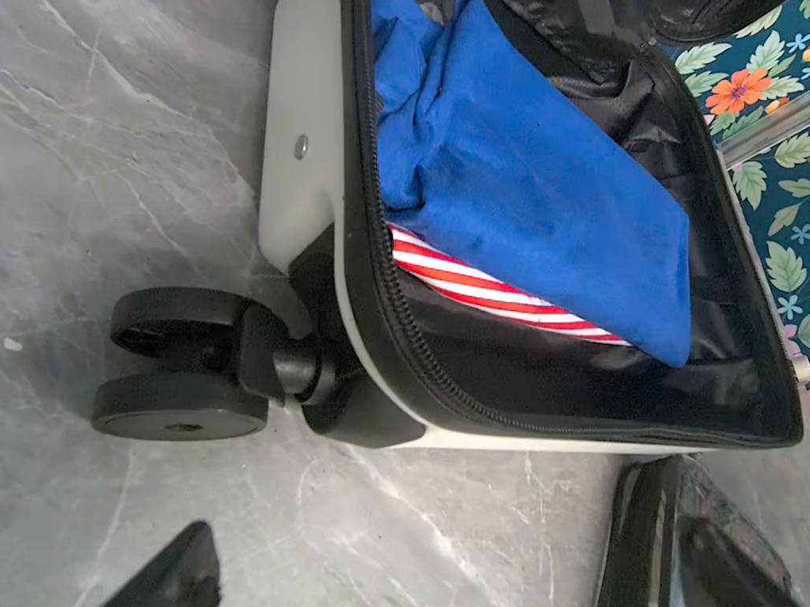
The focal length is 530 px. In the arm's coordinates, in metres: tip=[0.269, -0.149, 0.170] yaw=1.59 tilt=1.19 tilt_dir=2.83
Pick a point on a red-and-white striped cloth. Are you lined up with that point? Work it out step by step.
Red-and-white striped cloth: pixel (462, 283)
Going straight down, the gripper lands at: (181, 602)
Offset right in the picture ≈ 0.082 m
Offset up in the picture ≈ 0.128 m
Picture right, in the arm's axes = (cos(yaw), sin(yaw)) = (cos(1.59), sin(1.59)) = (-0.019, 1.000)
Picture up, in the arm's axes = (-sin(yaw), cos(yaw)) = (-1.000, -0.019)
Move = offset right · picture right + offset up · picture up = 0.082 · (-0.019, 1.000) + 0.128 · (-1.000, -0.019) = (-0.130, 0.080) m
New position = tip + move = (0.269, -0.149) + (-0.130, 0.080) = (0.139, -0.069) m
Distance to move = √((-0.130)² + 0.080²) = 0.153 m
Lined up (within 0.02 m)? 0.153 ≥ 0.02, so no
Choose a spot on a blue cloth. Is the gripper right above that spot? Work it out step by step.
Blue cloth: pixel (515, 187)
Going straight down, the gripper lands at: (181, 602)
Offset right in the picture ≈ 0.104 m
Offset up in the picture ≈ 0.184 m
Picture right, in the arm's axes = (cos(yaw), sin(yaw)) = (cos(1.59), sin(1.59)) = (-0.019, 1.000)
Picture up, in the arm's axes = (-sin(yaw), cos(yaw)) = (-1.000, -0.019)
Move = offset right · picture right + offset up · picture up = 0.104 · (-0.019, 1.000) + 0.184 · (-1.000, -0.019) = (-0.186, 0.101) m
New position = tip + move = (0.269, -0.149) + (-0.186, 0.101) = (0.083, -0.048) m
Distance to move = √((-0.186)² + 0.101²) = 0.212 m
Lined up (within 0.02 m)? 0.212 ≥ 0.02, so no
